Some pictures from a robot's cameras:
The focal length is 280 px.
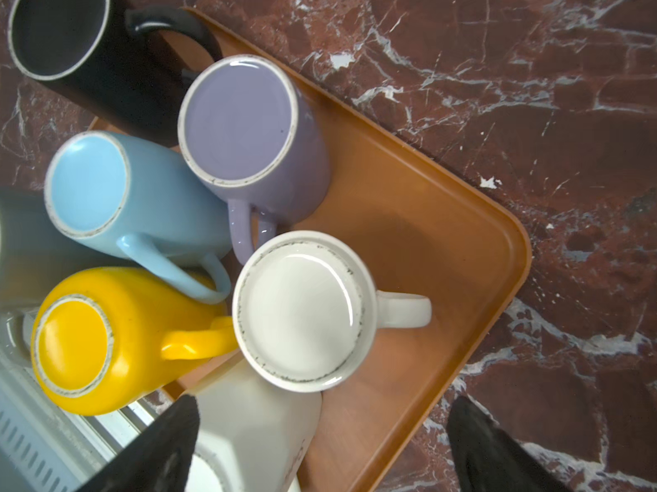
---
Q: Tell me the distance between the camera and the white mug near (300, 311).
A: 149 mm from the camera.
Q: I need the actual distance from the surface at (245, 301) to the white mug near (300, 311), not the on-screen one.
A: About 32 mm apart.
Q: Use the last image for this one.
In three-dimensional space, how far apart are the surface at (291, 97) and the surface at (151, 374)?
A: Roughly 167 mm in a straight line.
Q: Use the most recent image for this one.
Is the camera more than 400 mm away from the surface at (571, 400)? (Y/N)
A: N
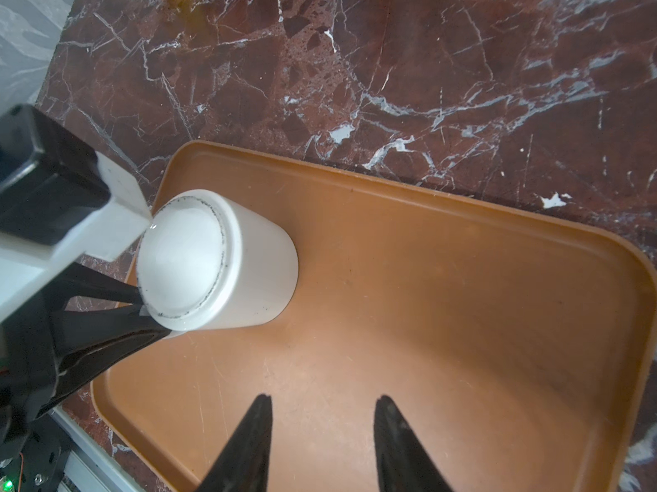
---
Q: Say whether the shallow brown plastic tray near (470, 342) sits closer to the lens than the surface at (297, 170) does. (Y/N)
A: Y
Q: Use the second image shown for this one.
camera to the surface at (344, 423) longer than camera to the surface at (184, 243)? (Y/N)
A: Y
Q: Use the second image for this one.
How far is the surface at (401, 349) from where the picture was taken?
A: I'd estimate 193 mm.
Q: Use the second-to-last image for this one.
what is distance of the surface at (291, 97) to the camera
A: Maybe 156 mm.
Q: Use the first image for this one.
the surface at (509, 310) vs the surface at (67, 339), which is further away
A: The surface at (509, 310) is farther.
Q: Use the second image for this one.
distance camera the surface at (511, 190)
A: It's 191 mm away.
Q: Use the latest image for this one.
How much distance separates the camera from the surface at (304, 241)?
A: About 232 mm from the camera.
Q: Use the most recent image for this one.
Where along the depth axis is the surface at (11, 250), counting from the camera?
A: Close to 88 mm.
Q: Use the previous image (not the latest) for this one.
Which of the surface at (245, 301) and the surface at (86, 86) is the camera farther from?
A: the surface at (86, 86)
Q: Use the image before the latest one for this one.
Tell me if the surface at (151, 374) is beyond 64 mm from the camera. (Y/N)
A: Y
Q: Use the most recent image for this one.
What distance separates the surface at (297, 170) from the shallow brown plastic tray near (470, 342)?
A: About 178 mm, straight-line.
